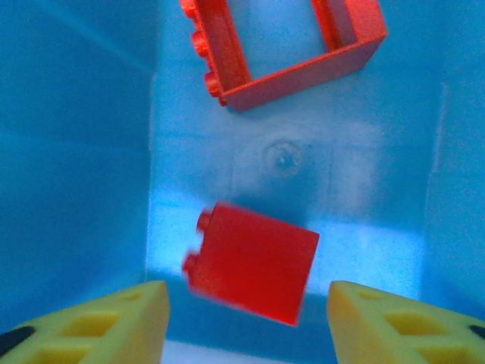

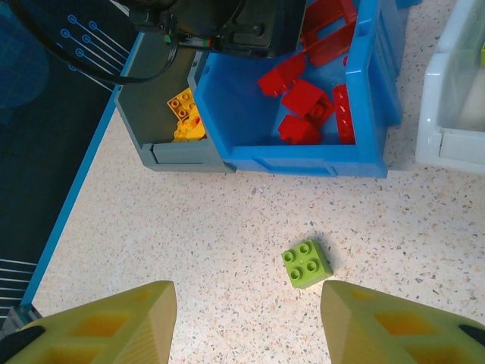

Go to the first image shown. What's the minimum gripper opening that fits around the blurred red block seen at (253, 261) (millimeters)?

40 millimetres

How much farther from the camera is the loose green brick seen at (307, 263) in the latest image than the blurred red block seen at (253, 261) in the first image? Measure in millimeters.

139 millimetres

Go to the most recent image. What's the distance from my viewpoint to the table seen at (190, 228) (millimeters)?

376 millimetres

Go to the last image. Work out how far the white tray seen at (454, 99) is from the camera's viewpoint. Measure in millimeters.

212 millimetres

